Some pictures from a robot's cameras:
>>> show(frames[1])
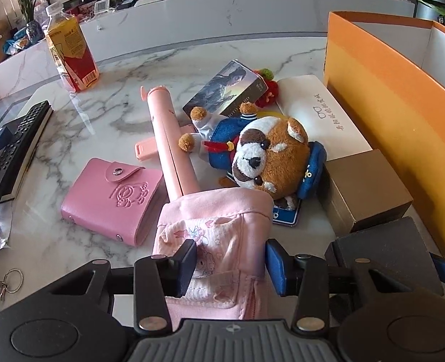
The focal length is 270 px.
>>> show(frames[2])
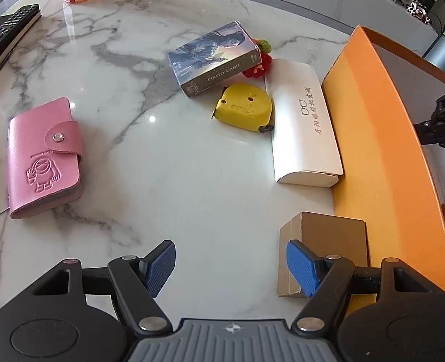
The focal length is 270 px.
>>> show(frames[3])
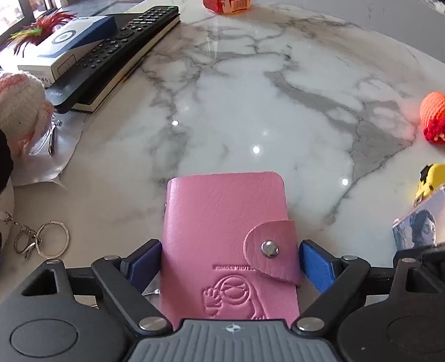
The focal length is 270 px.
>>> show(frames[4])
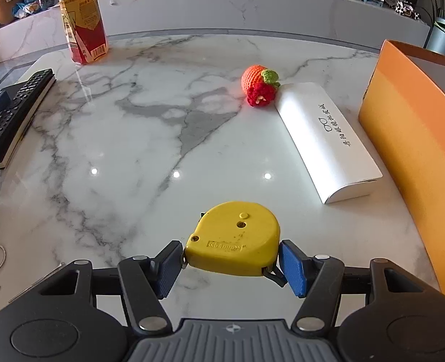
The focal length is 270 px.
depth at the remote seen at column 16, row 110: 28.6 cm
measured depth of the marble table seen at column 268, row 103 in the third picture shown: 22.9 cm
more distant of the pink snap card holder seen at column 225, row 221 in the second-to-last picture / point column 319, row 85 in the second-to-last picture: Point column 319, row 85 in the second-to-last picture
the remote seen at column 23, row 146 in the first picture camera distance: 32.2 cm
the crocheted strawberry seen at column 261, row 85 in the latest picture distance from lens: 29.0 cm
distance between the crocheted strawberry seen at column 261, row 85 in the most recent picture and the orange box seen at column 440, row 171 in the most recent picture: 20.9 cm
